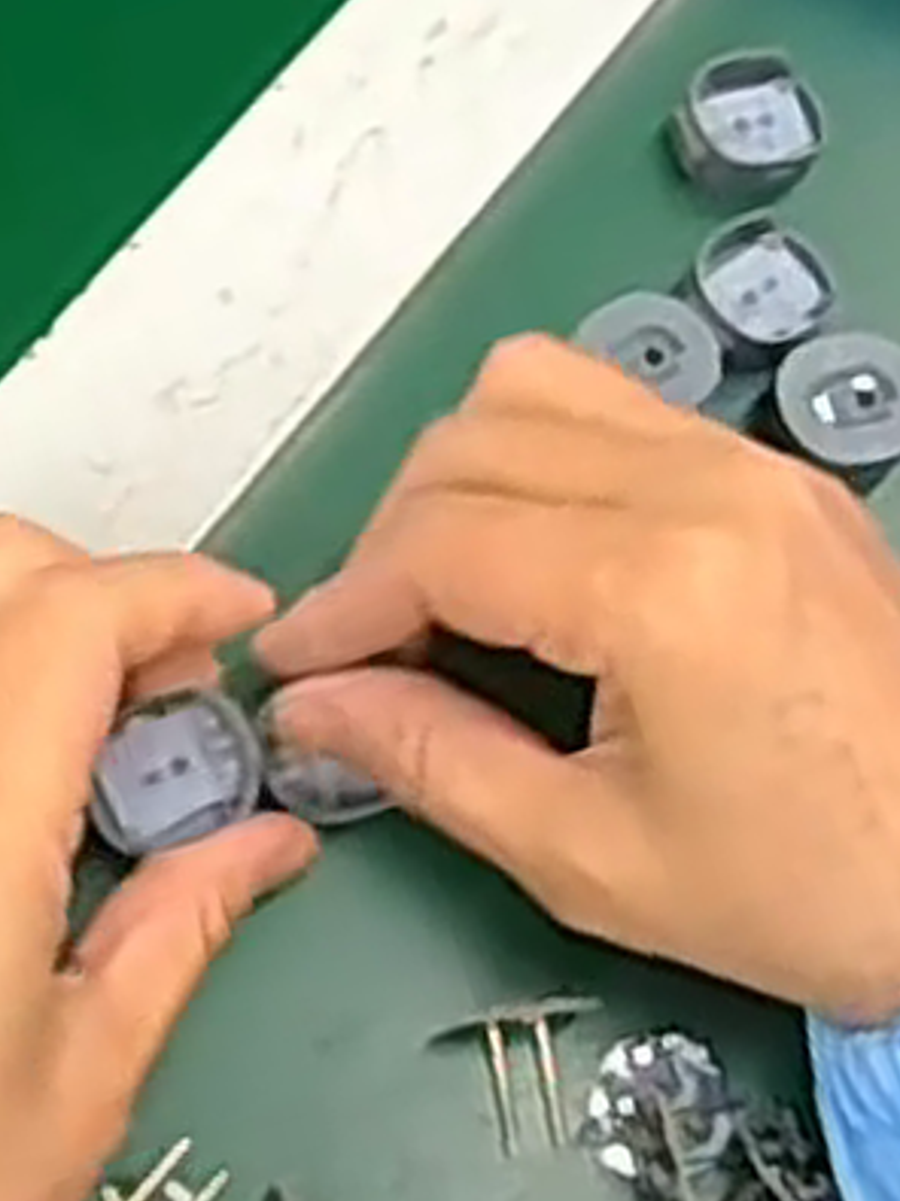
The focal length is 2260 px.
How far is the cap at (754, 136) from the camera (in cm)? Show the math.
Endpoints: (665, 127), (822, 127)
True size ~ 3.1 cm
Size in the image = 822 - 665 = 157 px
Depth = focal length * true size / size in the image = 2260 * 3.1 / 157 = 44.6 cm
